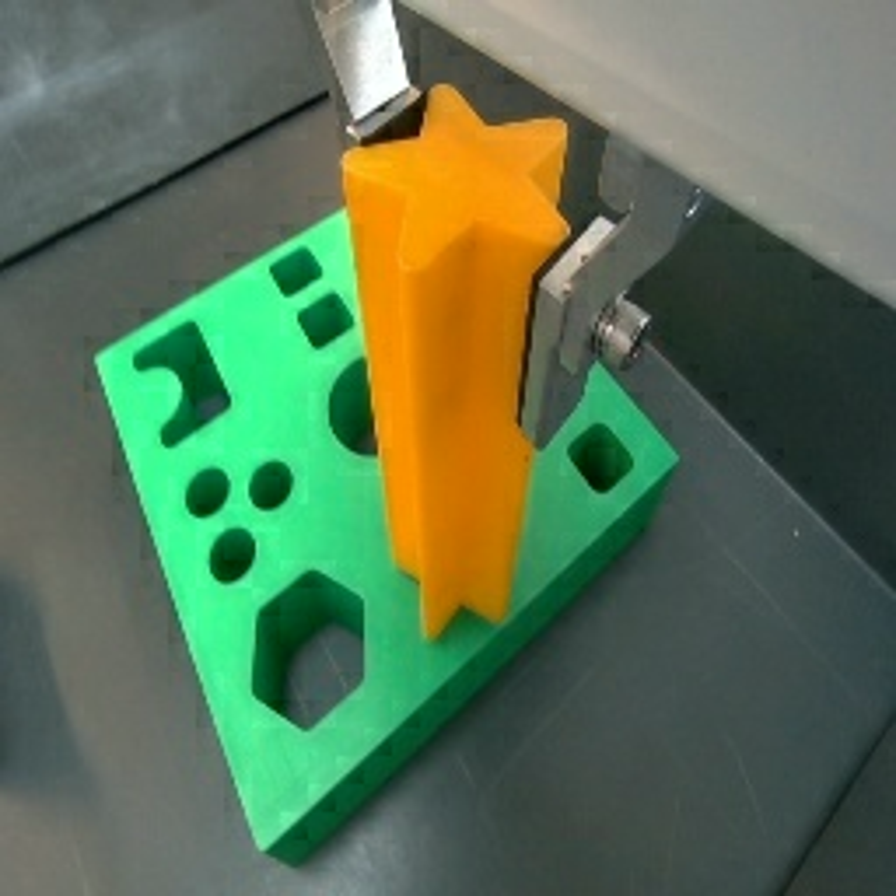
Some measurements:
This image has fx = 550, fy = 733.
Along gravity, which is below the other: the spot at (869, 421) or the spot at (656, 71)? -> The spot at (869, 421).
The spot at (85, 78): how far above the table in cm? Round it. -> About 5 cm.
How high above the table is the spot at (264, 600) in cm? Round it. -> About 5 cm.
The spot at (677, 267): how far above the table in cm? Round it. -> About 5 cm.
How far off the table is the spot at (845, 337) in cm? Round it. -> About 8 cm.
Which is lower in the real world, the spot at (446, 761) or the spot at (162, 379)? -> The spot at (446, 761).
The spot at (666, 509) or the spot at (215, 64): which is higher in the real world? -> The spot at (215, 64).
